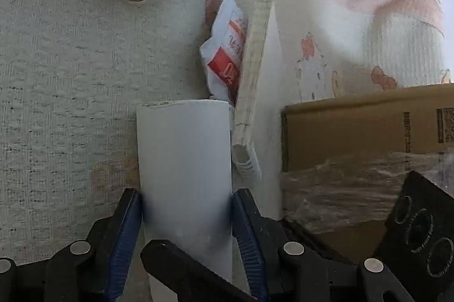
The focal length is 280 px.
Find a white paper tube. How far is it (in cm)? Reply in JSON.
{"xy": [183, 159], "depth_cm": 10.6}
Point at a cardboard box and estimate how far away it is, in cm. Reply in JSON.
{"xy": [380, 150], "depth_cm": 19.1}
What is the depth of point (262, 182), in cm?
22.7
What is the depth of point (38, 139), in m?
0.101
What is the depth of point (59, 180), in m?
0.107
